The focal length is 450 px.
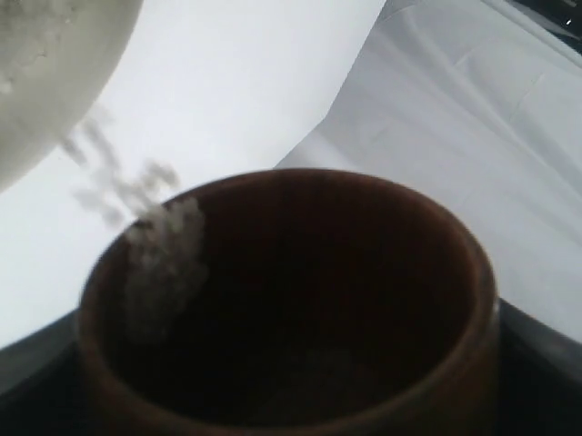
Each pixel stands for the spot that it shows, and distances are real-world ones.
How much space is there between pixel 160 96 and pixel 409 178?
0.712 meters

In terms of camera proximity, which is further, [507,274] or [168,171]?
[507,274]

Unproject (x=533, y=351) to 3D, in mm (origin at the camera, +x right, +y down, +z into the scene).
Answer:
(41, 25, 76)

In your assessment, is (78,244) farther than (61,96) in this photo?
Yes

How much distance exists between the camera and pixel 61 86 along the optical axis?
13.6 centimetres

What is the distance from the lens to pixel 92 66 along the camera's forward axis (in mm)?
137

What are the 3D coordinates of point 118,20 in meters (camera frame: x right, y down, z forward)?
(-0.050, -0.053, 0.133)

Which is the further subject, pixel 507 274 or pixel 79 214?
pixel 507 274

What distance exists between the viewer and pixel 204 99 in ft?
1.081

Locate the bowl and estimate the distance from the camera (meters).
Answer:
(45, 82), 0.134 meters

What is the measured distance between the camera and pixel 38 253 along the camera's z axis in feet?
0.899

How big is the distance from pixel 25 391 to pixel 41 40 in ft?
0.336

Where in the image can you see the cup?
(300,301)

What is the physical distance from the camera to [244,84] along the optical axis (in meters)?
0.378

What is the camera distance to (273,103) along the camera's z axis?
1.597ft

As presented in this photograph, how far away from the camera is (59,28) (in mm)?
130

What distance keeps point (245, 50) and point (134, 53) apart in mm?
128

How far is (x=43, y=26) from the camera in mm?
129

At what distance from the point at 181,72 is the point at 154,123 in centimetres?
3.8
